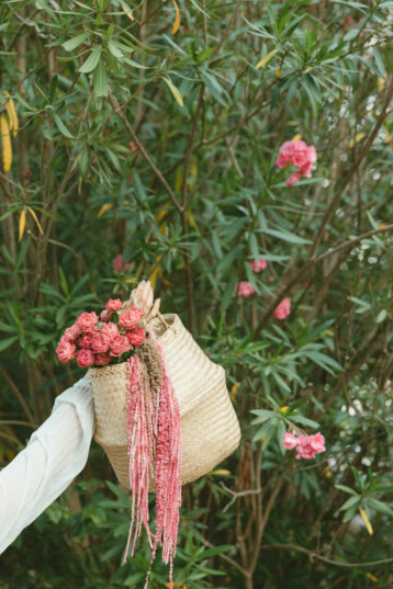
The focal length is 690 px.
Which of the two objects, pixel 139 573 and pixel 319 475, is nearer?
pixel 139 573

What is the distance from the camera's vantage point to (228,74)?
2.59 metres

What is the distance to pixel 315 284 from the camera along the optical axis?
2.75m

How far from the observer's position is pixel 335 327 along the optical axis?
250 centimetres

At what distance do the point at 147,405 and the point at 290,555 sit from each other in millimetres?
1835

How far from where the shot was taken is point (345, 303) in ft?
8.48

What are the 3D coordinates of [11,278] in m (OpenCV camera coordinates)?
(-0.71, -0.06, 2.65)

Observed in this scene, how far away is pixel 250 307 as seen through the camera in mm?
2725

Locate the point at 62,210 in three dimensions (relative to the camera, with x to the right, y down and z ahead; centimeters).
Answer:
(-53, -33, 271)

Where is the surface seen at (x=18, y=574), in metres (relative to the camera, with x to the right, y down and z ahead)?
(-0.71, 1.12, 2.78)

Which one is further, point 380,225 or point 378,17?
point 380,225

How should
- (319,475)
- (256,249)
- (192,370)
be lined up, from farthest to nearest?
(319,475) → (256,249) → (192,370)

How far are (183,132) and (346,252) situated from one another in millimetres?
839

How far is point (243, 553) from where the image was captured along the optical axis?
8.43 ft

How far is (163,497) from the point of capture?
4.72ft

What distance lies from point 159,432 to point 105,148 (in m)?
1.15

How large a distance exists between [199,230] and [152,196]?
26 centimetres

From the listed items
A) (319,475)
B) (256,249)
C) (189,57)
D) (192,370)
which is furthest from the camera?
(319,475)

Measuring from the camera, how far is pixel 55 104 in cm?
192

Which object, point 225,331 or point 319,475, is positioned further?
point 319,475

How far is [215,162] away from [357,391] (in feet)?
3.37

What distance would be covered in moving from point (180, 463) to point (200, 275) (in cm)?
126

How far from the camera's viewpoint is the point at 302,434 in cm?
203
